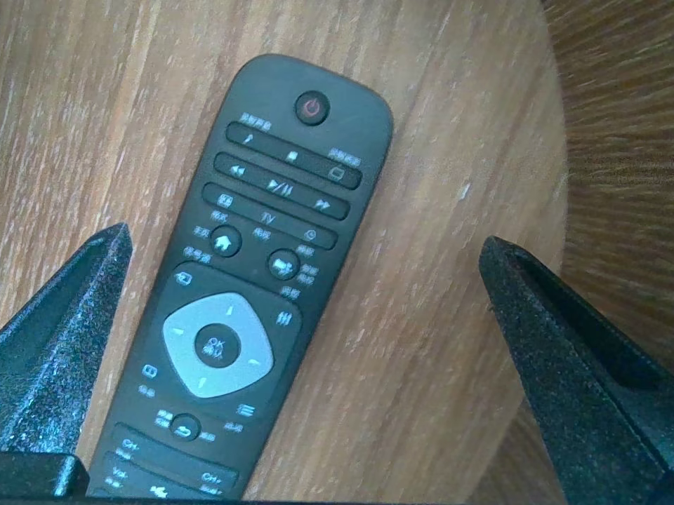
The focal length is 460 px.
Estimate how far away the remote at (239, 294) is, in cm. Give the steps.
Physical span ≈ 4.9 cm
Opposite edges: (160, 263), (316, 324)
Apparent span = √((316 - 160)² + (324 - 263)²) = 168 px
Distance = focal length × physical span / apparent span = 460 × 4.9 / 168 = 13.4 cm
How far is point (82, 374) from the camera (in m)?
0.094
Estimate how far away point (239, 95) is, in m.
0.124
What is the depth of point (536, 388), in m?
0.093
